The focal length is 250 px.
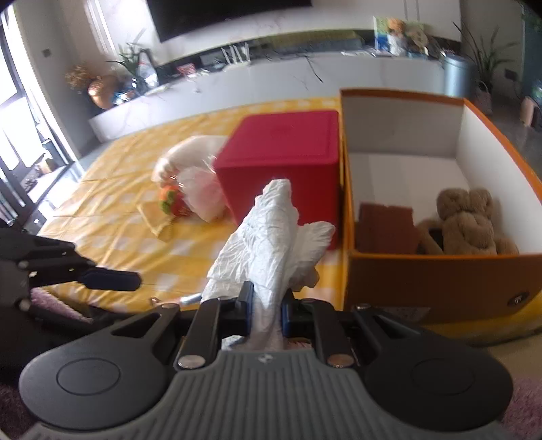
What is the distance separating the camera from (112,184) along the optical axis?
1.659 ft

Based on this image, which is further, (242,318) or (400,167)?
(400,167)

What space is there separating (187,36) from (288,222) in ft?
7.107

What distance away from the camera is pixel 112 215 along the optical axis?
41.8cm

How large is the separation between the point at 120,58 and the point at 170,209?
2260mm

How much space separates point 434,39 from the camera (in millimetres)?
1157

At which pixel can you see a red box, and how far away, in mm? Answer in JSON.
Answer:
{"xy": [285, 159], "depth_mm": 213}

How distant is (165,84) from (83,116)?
106.3cm

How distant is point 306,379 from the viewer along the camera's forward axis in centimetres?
5.2

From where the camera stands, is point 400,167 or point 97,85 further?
point 97,85

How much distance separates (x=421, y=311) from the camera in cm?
17.5

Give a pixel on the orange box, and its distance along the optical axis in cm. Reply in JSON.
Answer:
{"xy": [437, 281], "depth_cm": 13.9}

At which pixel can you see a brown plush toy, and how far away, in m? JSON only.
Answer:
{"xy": [469, 223], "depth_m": 0.195}

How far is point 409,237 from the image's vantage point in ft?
0.775

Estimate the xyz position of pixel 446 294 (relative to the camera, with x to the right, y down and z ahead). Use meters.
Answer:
(0.133, 0.049, 0.149)

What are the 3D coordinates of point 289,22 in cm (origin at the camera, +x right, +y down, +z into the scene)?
(15.6, -147.1, 137.7)

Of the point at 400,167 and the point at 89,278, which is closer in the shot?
the point at 89,278

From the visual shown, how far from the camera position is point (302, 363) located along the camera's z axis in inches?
2.24

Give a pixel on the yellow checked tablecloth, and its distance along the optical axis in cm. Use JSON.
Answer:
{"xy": [112, 200], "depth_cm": 45.7}

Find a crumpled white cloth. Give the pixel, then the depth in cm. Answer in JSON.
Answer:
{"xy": [268, 237], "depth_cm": 11.7}

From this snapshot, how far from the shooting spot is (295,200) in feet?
0.775

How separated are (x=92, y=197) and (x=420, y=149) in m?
0.681
